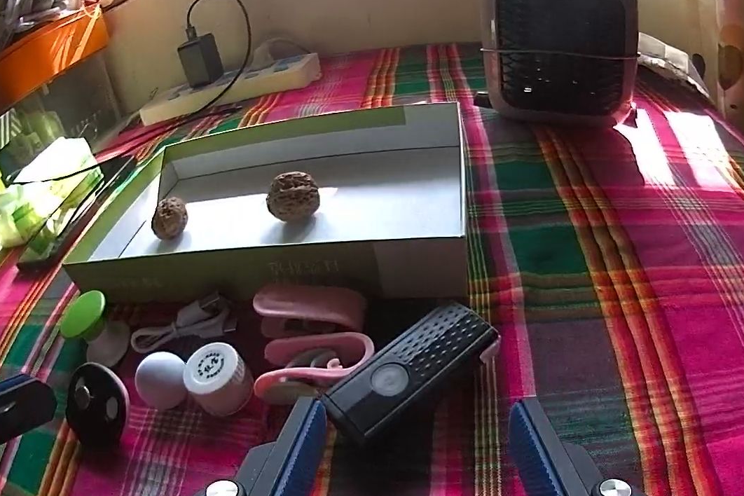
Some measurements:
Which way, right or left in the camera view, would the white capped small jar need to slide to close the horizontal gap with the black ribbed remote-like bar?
right

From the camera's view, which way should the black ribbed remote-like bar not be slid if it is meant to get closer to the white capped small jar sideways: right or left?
right

